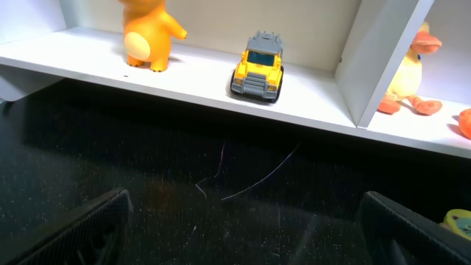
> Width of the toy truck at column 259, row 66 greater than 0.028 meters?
yep
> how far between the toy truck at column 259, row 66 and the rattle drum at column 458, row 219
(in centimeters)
31.5 centimeters
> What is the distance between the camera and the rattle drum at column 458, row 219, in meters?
0.298 meters
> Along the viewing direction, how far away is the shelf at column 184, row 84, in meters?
0.322 meters
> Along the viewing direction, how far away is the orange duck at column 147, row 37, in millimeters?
309 millimeters
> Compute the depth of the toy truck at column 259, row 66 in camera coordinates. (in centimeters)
28.4 centimeters
